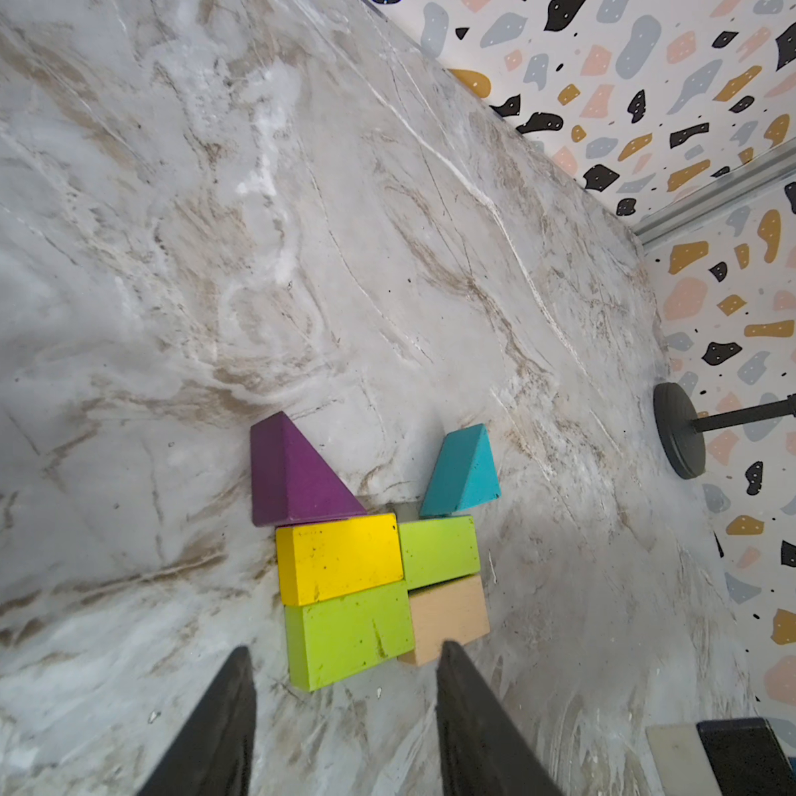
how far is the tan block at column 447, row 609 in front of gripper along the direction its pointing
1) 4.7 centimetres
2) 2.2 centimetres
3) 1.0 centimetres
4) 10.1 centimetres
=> 4
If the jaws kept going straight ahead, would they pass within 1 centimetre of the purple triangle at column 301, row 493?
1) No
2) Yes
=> 1
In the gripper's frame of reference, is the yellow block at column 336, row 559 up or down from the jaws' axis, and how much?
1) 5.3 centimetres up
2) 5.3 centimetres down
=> 2
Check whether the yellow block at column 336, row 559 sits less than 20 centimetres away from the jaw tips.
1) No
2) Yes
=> 2
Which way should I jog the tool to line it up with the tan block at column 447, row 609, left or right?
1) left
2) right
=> 2
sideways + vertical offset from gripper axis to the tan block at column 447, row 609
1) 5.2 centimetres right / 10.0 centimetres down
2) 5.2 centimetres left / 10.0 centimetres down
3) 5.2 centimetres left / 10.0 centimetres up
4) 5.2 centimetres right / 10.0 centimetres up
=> 1
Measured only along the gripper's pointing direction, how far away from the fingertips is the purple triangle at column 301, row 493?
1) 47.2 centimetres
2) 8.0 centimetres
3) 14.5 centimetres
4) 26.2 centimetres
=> 2
